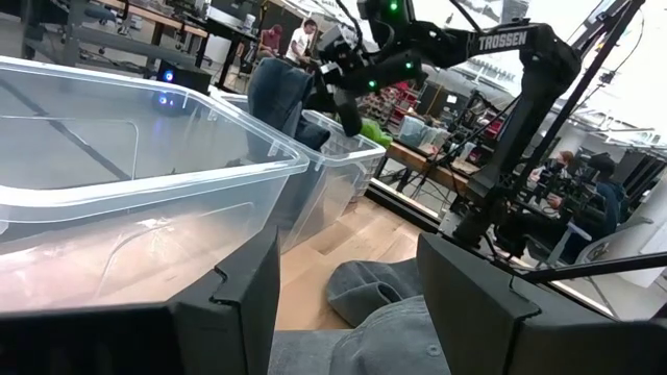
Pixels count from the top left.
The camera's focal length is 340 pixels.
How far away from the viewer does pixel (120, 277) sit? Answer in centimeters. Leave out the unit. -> 21.5
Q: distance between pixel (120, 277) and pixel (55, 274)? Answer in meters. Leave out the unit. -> 0.045
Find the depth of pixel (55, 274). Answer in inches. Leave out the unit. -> 6.8
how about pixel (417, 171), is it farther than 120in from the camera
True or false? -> False
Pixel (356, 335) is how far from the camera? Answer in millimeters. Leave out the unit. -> 263
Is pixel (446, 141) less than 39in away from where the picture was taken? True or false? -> False
